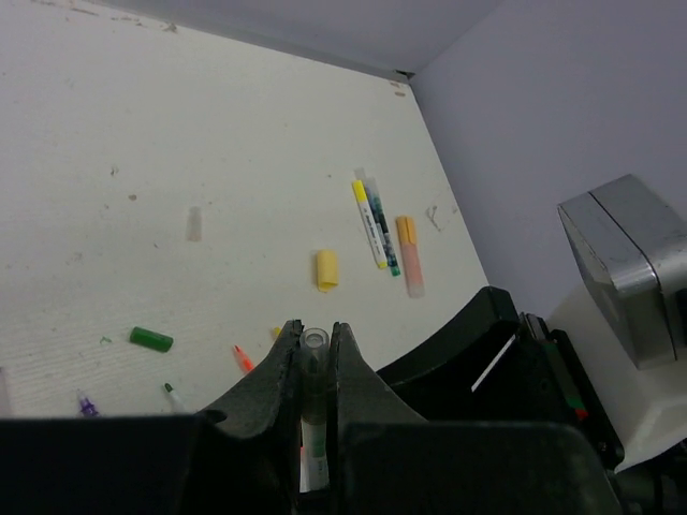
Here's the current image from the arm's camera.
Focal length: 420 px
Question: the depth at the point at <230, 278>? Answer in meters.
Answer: Somewhere near 0.399 m.

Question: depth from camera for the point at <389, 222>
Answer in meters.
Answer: I'd estimate 0.588 m.

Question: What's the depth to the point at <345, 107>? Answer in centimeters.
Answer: I'd estimate 61.6 cm.

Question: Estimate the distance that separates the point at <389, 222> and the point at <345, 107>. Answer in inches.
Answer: Looks like 7.3 in.

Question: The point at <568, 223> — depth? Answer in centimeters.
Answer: About 12.0 cm from the camera.

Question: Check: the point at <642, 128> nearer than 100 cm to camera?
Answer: Yep.

